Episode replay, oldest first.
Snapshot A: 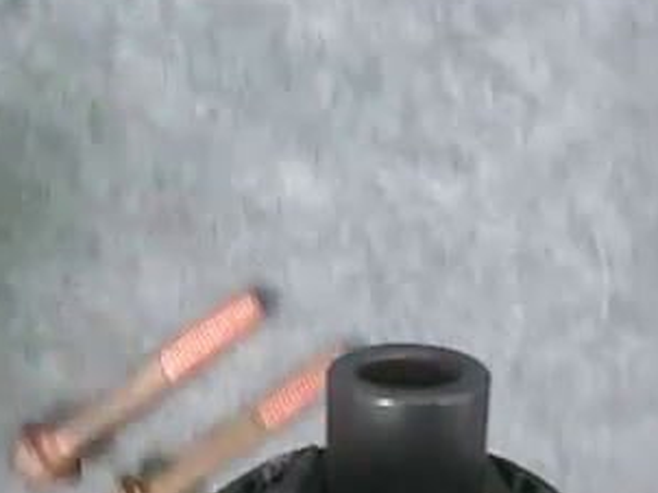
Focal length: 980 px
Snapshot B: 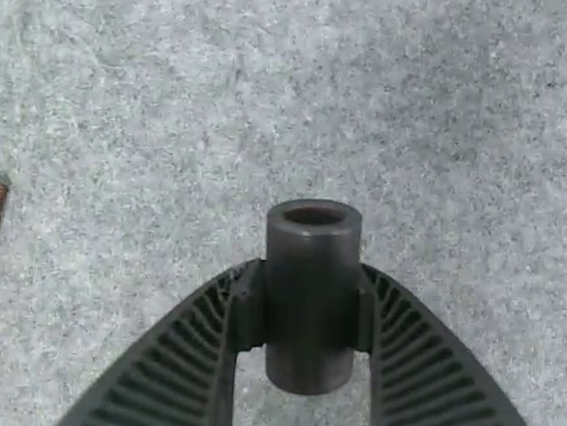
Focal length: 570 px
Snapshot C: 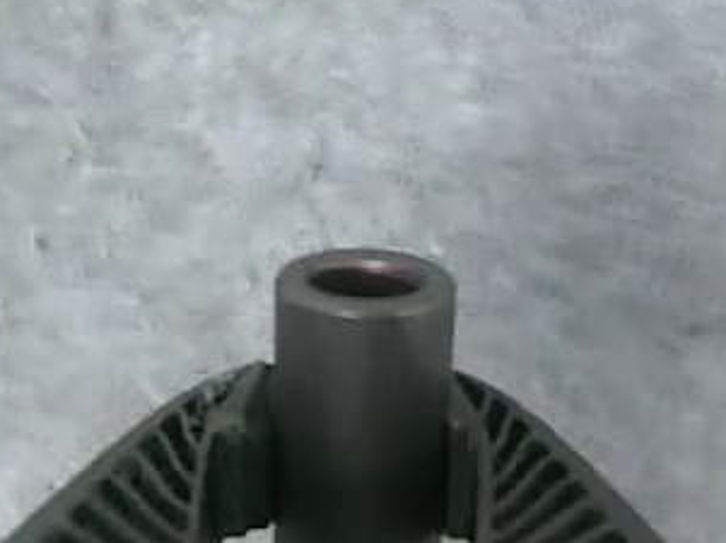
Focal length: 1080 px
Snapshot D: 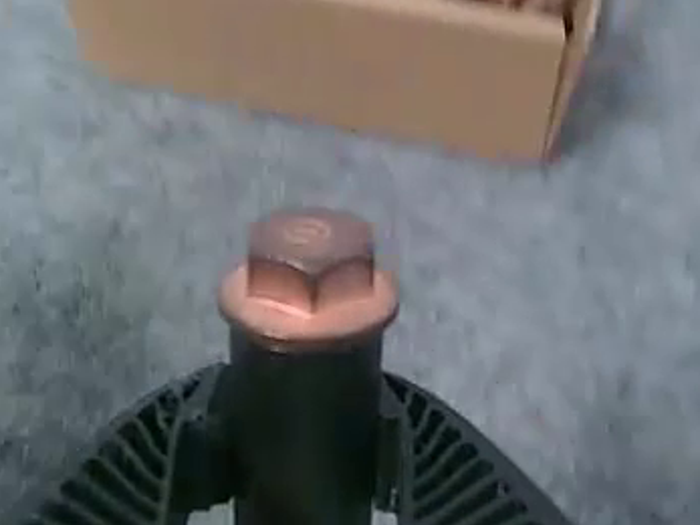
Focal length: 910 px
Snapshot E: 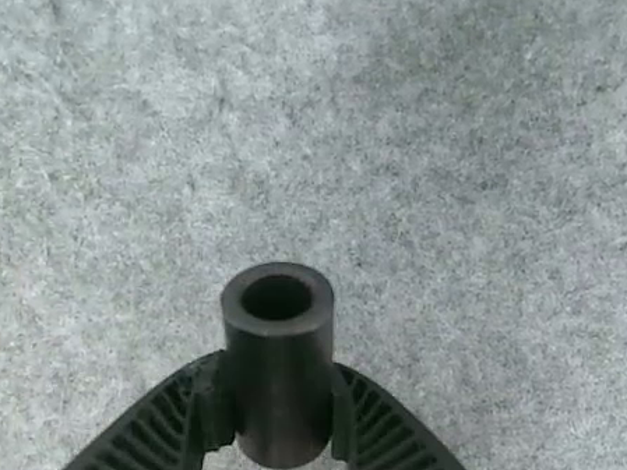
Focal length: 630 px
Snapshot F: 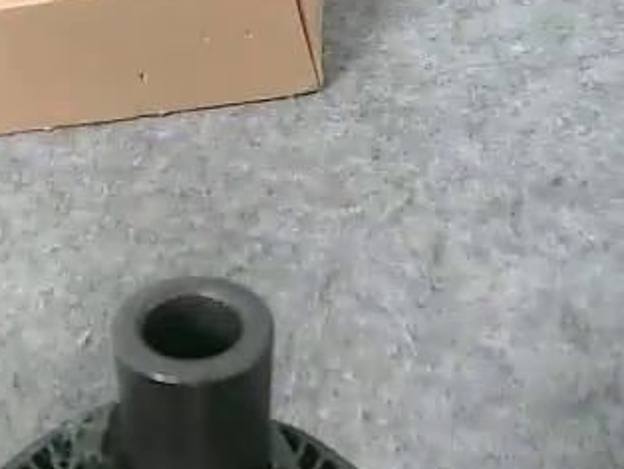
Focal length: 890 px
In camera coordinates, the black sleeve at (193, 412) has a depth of 11cm.
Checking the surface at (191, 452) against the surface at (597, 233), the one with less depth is the surface at (191, 452).
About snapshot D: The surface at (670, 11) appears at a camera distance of 37cm.
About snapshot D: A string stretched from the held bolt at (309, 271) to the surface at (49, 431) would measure 20cm.
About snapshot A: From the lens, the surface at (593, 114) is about 25cm away.
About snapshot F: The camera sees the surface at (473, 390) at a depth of 28cm.
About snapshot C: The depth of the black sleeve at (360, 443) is 12cm.
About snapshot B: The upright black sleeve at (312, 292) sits 12cm from the camera.
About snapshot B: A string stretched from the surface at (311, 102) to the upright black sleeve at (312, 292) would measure 15cm.
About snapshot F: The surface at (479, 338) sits 29cm from the camera.
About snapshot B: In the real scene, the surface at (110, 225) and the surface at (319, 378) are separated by 16cm, point to point.
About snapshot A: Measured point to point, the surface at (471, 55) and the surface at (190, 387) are 11cm apart.
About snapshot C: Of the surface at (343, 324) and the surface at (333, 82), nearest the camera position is the surface at (343, 324).
